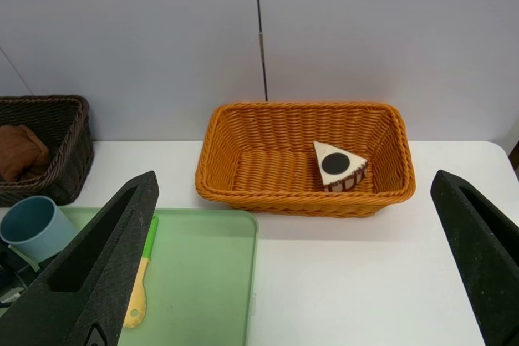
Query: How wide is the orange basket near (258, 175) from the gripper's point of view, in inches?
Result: roughly 7.2 inches
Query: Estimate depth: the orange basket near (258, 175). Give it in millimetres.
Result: roughly 601 millimetres
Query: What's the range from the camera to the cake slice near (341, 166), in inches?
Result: roughly 20.6 inches
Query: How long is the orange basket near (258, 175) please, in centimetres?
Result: roughly 29.6 centimetres
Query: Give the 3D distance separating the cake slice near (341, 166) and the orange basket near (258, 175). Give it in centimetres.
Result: roughly 14.5 centimetres
